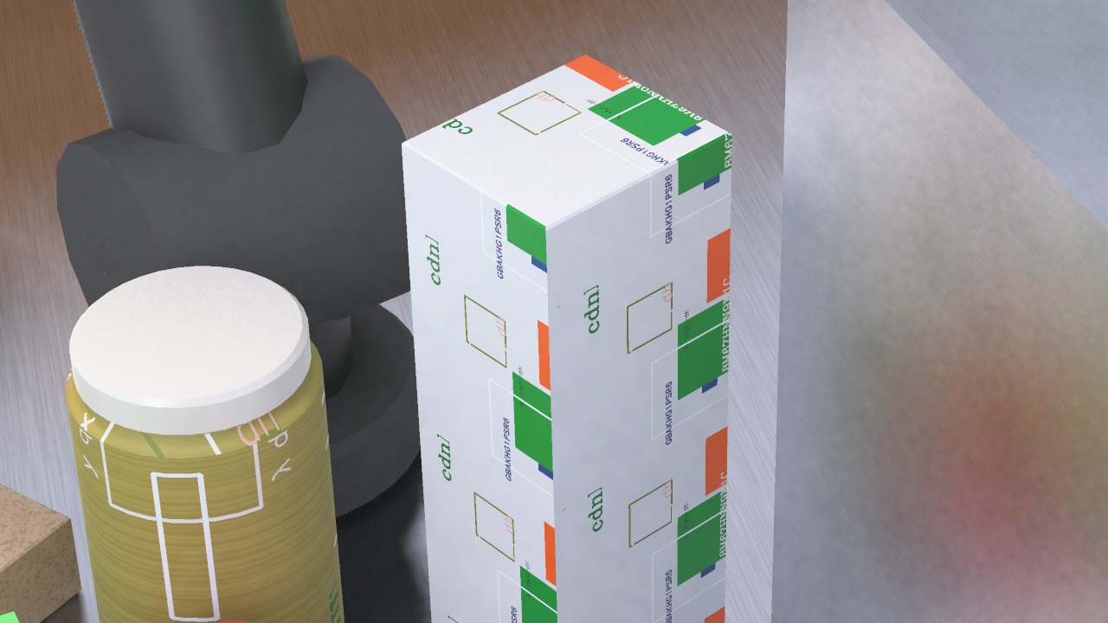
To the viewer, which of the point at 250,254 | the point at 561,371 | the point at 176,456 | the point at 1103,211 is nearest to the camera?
the point at 1103,211

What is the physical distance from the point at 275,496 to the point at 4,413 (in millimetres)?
231

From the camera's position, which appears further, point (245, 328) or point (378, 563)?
point (378, 563)

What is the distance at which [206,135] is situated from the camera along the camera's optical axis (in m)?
1.042

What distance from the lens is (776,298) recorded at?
121.6cm

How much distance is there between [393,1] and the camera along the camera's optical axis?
142.6cm

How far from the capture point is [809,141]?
78.2cm

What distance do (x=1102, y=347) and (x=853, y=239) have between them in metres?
0.132

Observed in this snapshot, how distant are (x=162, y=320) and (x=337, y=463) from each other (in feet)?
0.431

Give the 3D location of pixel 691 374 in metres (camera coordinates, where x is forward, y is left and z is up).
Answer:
(0.937, -0.044, -0.020)

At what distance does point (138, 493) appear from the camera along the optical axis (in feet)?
3.155

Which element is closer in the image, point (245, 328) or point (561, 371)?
point (561, 371)

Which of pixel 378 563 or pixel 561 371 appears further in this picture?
pixel 378 563

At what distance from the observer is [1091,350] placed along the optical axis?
652 millimetres

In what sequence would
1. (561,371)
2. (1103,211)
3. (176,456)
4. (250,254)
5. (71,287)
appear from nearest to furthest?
(1103,211) → (561,371) → (176,456) → (250,254) → (71,287)

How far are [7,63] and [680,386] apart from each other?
1.831 feet

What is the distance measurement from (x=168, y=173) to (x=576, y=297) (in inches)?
8.42

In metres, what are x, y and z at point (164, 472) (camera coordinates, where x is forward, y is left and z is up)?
(0.953, 0.126, -0.052)

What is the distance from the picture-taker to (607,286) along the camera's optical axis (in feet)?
2.915

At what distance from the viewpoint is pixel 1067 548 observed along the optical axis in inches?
27.04

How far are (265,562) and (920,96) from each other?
0.359 m

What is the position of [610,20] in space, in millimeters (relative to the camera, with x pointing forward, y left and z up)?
(1406, -27, 140)

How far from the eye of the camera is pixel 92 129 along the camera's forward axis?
4.384 feet
